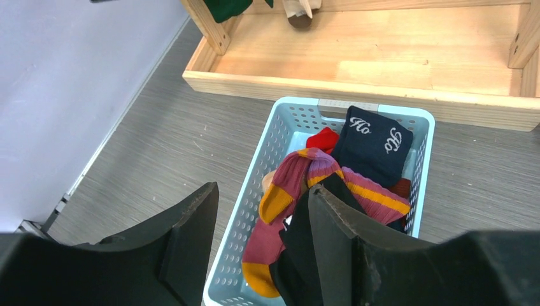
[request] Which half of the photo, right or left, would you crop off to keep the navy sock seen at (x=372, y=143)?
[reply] left
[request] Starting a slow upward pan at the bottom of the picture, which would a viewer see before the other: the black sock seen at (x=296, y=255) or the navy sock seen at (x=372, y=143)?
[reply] the black sock
